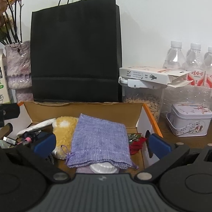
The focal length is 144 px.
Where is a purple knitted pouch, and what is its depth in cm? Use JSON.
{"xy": [101, 143], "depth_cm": 21.3}
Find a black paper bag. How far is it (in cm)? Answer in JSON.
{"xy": [75, 52], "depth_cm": 32.8}
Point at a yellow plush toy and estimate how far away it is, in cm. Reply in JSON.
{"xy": [64, 131], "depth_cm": 25.8}
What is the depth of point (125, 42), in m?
0.398
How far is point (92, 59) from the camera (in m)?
0.321
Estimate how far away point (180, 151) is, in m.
0.073
